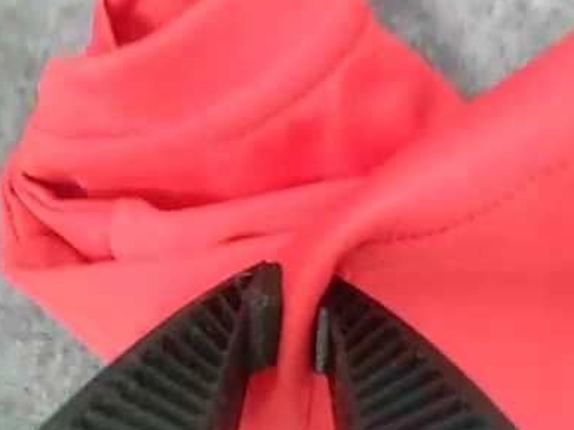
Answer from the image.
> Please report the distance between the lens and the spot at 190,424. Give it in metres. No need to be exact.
0.09
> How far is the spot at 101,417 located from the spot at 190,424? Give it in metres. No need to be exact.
0.01
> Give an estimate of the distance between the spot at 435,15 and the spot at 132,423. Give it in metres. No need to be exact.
0.12
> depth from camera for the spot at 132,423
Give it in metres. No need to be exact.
0.09
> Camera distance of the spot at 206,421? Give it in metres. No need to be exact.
0.09
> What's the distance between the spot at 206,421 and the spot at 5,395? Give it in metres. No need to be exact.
0.14
